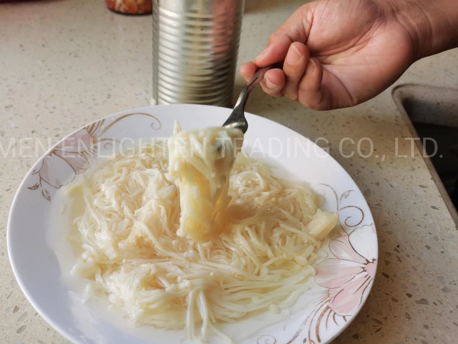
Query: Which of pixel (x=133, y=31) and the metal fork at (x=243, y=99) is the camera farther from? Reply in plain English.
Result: Of pixel (x=133, y=31) and the metal fork at (x=243, y=99), the more distant from the viewpoint is pixel (x=133, y=31).
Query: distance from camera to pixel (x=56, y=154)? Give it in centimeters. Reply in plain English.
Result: From the viewpoint of this photo, pixel (x=56, y=154) is 42.0cm away.
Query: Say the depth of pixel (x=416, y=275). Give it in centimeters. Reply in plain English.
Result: From where the picture was taken, pixel (x=416, y=275) is about 37.9cm away.
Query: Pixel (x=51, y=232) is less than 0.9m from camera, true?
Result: yes
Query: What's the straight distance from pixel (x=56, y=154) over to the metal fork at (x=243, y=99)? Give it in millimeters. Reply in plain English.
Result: The direct distance between pixel (x=56, y=154) and the metal fork at (x=243, y=99) works out to 140mm.
